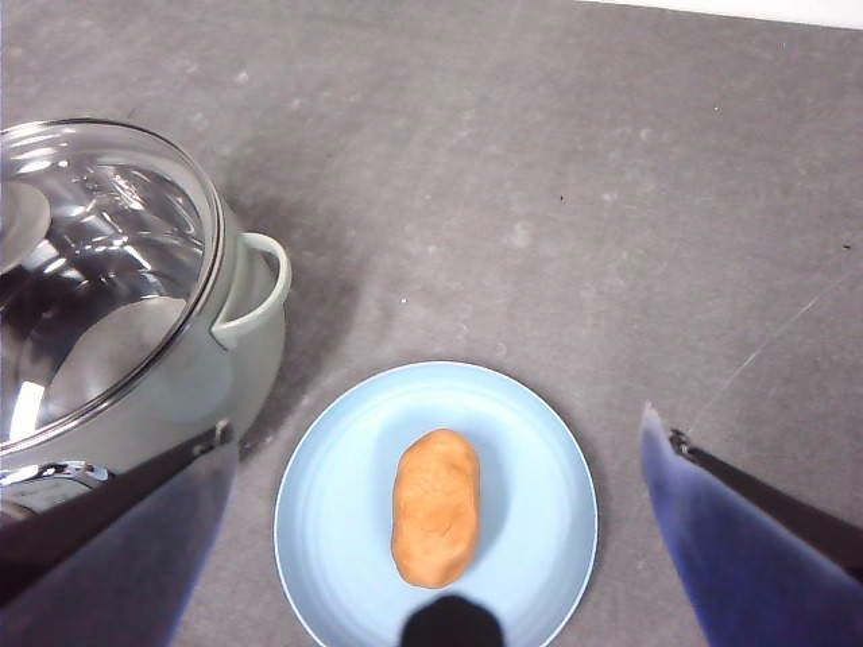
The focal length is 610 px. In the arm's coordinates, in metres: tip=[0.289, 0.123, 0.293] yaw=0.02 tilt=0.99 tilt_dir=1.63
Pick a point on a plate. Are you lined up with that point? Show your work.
Plate: at (529, 572)
Going straight down, the gripper lands at: (466, 634)
Error right in the picture ~ 0.039 m
Error up in the picture ~ 0.033 m
Picture right, in the arm's axes = (cos(yaw), sin(yaw)) = (cos(0.02), sin(0.02)) = (1.000, 0.020)
Picture up, in the arm's axes = (-sin(yaw), cos(yaw)) = (-0.020, 1.000)
Move = error right * picture right + error up * picture up = 0.039 * (1.000, 0.020) + 0.033 * (-0.020, 1.000) = (0.038, 0.034) m
Goal = tip + move = (0.289, 0.123) + (0.038, 0.034) = (0.327, 0.157) m
Length of the move = sqrt(0.038**2 + 0.034**2) = 0.051 m
Lined up (within 0.02 m)? 0.051 >= 0.02, so no
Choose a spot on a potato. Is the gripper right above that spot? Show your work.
Potato: at (436, 492)
Going straight down, the gripper lands at: (466, 634)
Error right in the picture ~ -0.015 m
Error up in the picture ~ 0.063 m
Picture right, in the arm's axes = (cos(yaw), sin(yaw)) = (cos(0.02), sin(0.02)) = (1.000, 0.020)
Picture up, in the arm's axes = (-sin(yaw), cos(yaw)) = (-0.020, 1.000)
Move = error right * picture right + error up * picture up = -0.015 * (1.000, 0.020) + 0.063 * (-0.020, 1.000) = (-0.016, 0.063) m
Goal = tip + move = (0.289, 0.123) + (-0.016, 0.063) = (0.273, 0.186) m
Length of the move = sqrt((-0.016)**2 + 0.063**2) = 0.065 m
Lined up (within 0.02 m)? 0.065 >= 0.02, so no
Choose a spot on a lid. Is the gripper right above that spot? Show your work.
Lid: at (109, 216)
Going straight down, the gripper lands at: (466, 634)
Error right in the picture ~ -0.243 m
Error up in the picture ~ 0.251 m
Picture right, in the arm's axes = (cos(yaw), sin(yaw)) = (cos(0.02), sin(0.02)) = (1.000, 0.020)
Picture up, in the arm's axes = (-sin(yaw), cos(yaw)) = (-0.020, 1.000)
Move = error right * picture right + error up * picture up = -0.243 * (1.000, 0.020) + 0.251 * (-0.020, 1.000) = (-0.248, 0.246) m
Goal = tip + move = (0.289, 0.123) + (-0.248, 0.246) = (0.041, 0.369) m
Length of the move = sqrt((-0.248)**2 + 0.246**2) = 0.349 m
Lined up (within 0.02 m)? 0.349 >= 0.02, so no
